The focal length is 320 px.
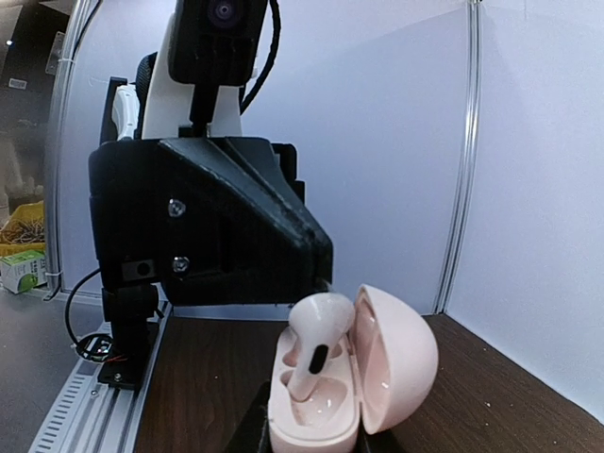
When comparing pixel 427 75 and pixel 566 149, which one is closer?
pixel 566 149

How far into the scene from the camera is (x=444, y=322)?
74.9 centimetres

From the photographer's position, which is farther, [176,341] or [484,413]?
[176,341]

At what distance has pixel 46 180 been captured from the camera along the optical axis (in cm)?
53.6

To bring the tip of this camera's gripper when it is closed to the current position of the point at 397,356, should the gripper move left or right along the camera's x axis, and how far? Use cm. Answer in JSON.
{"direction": "right", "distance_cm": 1.8}

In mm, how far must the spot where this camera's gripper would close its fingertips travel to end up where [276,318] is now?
639

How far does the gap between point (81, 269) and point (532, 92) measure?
1.123m

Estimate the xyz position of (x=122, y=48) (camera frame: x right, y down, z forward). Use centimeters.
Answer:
(-39.6, -37.8, 53.7)

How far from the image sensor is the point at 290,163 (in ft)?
0.529

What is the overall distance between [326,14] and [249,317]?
71.9cm

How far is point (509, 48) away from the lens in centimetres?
62.6

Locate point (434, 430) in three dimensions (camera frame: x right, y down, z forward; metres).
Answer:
(0.183, 0.295, 0.366)

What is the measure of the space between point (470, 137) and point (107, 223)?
0.887 m

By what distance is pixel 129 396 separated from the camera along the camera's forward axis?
356 mm

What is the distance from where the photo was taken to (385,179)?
75.1cm

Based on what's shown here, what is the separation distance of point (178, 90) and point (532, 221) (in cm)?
72.7

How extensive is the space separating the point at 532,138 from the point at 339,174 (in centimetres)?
47.0

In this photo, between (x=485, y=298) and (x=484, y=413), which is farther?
(x=485, y=298)

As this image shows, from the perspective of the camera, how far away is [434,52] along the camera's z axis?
0.719 metres

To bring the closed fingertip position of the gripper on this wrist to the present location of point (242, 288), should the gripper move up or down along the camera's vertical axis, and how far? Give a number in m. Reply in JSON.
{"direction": "up", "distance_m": 0.036}

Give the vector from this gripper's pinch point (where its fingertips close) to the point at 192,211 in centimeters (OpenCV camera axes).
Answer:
(-4.2, -5.9, 1.7)

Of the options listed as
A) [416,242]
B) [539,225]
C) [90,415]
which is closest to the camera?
[90,415]

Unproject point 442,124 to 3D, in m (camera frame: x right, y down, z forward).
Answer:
(0.357, -0.264, 0.764)

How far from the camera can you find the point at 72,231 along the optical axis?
1.912ft

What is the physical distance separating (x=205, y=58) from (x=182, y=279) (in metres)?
0.086

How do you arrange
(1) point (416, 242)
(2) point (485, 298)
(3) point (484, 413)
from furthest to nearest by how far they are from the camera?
1. (1) point (416, 242)
2. (2) point (485, 298)
3. (3) point (484, 413)

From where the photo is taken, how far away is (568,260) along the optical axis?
0.487 meters
